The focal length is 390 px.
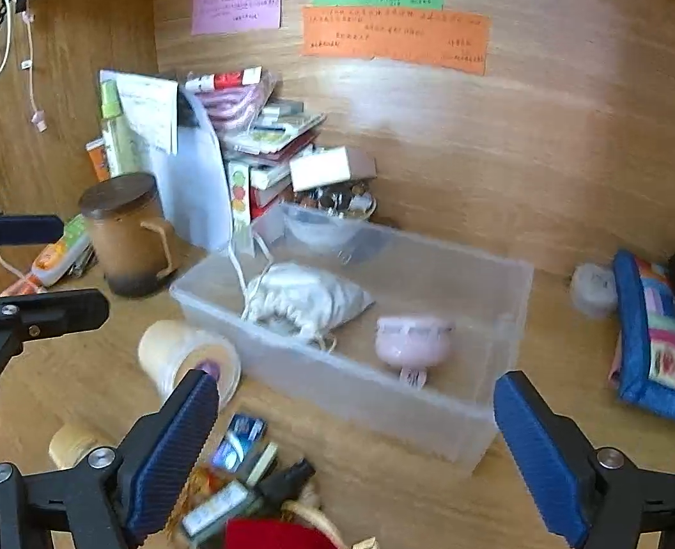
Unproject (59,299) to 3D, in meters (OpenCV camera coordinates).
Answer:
(-0.118, 0.011, 0.137)

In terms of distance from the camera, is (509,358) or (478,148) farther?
(478,148)

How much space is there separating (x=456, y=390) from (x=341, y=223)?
186 mm

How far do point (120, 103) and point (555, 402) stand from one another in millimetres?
546

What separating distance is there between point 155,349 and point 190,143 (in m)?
0.23

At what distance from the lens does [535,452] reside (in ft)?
0.25

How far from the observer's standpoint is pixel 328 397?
26.9cm

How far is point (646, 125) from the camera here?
0.28 meters

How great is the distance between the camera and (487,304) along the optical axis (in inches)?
13.52

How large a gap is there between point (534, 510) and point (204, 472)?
22.7 cm

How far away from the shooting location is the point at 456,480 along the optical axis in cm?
23.8

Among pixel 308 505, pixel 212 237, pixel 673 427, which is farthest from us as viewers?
pixel 212 237

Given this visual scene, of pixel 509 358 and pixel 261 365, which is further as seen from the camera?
pixel 261 365

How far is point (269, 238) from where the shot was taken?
1.298ft

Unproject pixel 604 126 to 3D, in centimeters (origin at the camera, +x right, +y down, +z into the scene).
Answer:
(26.3, -14.8, 30.5)

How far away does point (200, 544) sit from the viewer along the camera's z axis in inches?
6.67

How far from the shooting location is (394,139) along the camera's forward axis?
16.72 inches
